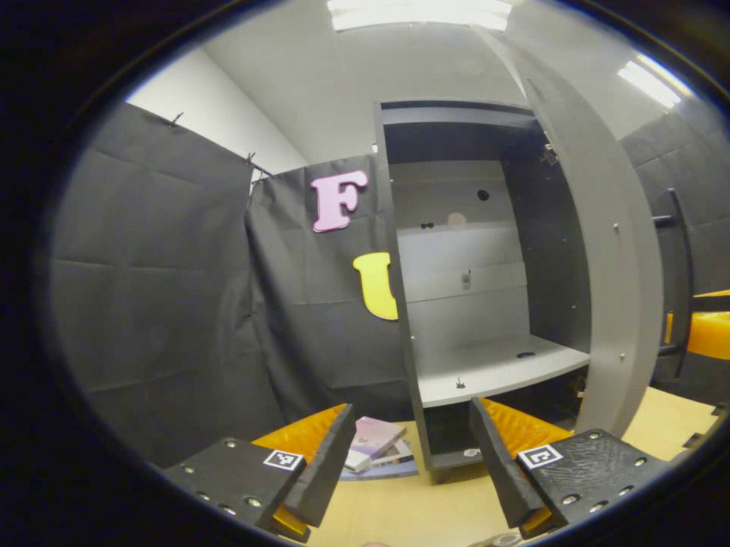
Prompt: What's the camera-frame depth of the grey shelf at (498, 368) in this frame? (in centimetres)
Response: About 40.5 centimetres from the camera.

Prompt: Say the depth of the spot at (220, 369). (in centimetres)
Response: Maybe 72.6 centimetres.

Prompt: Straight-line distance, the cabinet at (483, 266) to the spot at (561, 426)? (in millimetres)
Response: Just about 533 millimetres.

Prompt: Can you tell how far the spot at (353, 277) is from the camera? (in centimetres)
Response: The depth is 99.8 centimetres.

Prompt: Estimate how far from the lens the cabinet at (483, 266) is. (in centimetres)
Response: It's about 60.7 centimetres away.

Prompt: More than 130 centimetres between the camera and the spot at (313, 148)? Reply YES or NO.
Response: YES.

